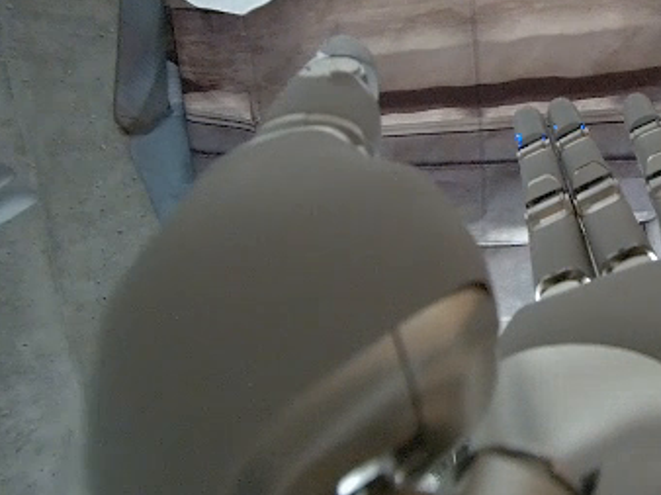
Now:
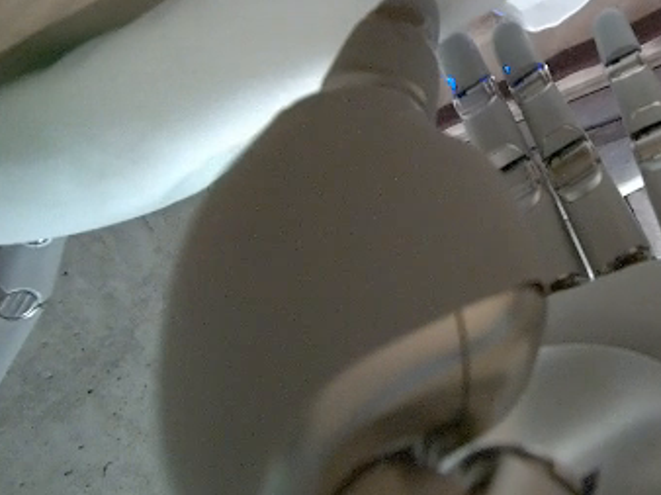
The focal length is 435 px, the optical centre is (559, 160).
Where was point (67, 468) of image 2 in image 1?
out of view
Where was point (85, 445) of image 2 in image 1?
out of view
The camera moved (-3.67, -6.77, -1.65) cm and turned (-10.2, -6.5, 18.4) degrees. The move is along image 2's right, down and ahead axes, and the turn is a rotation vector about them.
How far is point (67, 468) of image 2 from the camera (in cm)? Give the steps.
Same point in image 1: out of view, so can't triangulate
Depth by eye ≈ 61.1 cm
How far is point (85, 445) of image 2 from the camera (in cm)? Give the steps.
Same point in image 1: out of view, so can't triangulate
Depth by eye ≈ 63.1 cm
